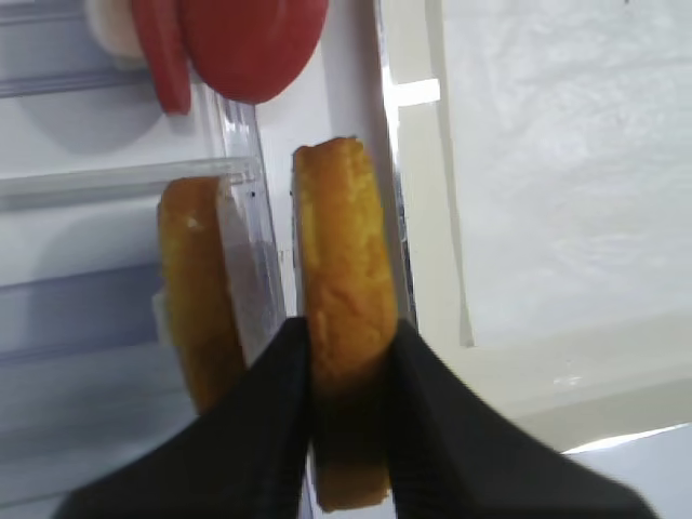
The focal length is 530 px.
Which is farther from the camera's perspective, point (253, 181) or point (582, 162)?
point (582, 162)

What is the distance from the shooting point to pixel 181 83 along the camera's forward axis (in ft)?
0.620

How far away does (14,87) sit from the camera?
0.716 ft

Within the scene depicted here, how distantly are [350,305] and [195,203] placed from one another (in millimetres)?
70

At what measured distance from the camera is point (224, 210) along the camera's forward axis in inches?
6.26

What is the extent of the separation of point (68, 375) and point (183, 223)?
0.426 feet

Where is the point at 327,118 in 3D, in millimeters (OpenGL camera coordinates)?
(-9, 53, -241)

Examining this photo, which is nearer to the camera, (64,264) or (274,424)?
(274,424)

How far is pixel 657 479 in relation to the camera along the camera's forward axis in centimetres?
28.7

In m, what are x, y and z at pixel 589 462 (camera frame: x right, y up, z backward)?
(0.127, -0.119, -0.279)

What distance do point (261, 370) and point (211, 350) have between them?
60 mm

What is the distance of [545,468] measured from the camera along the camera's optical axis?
62 mm

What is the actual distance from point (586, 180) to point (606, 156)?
0.049ft

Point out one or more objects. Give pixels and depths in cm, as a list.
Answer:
- brown bun [191, 292]: 14.4 cm

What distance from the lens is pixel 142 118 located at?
0.228 meters

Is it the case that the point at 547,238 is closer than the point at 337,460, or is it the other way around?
the point at 337,460

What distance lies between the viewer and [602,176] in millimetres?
262

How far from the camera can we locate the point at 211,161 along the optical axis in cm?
23.5
